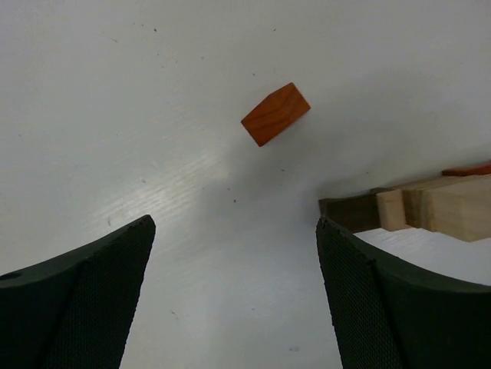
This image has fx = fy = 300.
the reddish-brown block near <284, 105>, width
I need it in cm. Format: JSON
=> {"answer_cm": 3.0}
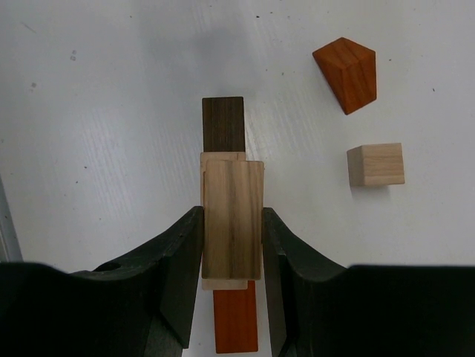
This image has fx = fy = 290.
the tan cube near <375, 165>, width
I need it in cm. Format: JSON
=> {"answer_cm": 3.8}
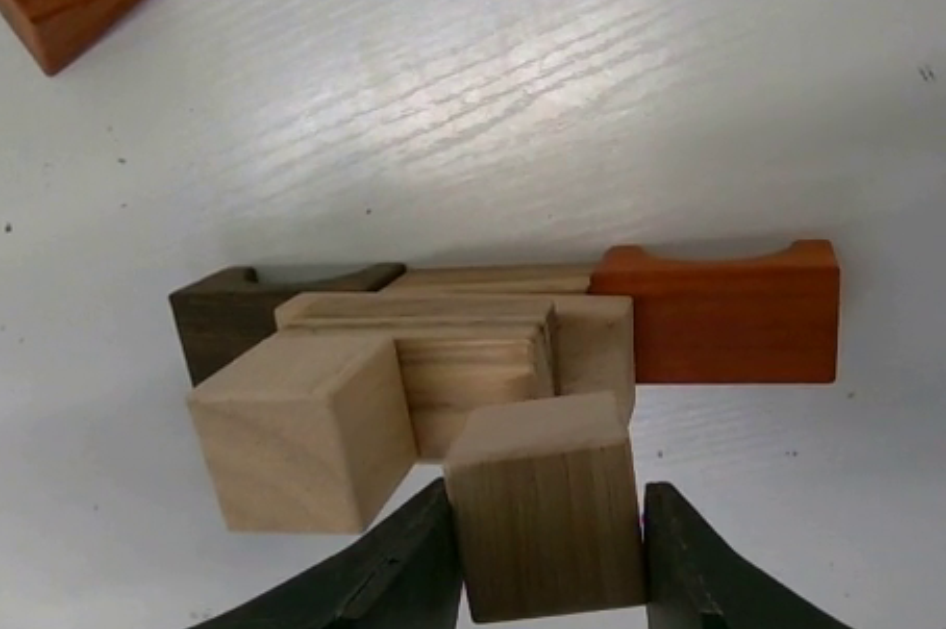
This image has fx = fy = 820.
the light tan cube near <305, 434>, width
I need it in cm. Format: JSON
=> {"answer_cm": 3.8}
